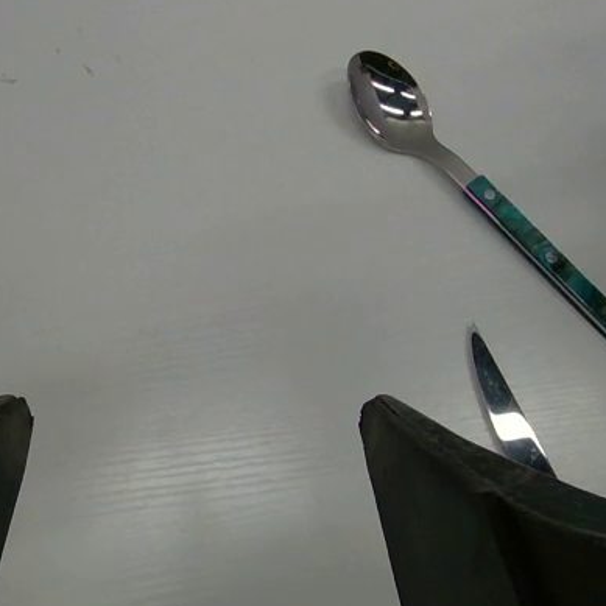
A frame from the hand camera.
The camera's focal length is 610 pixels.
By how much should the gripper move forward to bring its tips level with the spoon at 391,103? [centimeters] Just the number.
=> 23.1
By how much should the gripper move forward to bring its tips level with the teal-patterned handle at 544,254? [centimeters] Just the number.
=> 15.1
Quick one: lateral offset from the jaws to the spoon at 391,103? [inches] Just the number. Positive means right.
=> 4.1
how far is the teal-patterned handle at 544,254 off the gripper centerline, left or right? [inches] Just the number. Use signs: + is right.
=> 7.0
